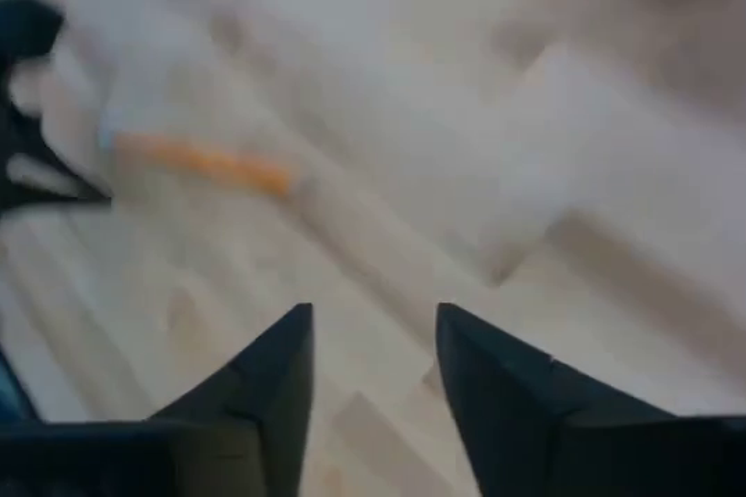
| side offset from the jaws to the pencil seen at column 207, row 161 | 9 cm to the left |
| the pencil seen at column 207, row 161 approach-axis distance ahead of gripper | 18 cm |
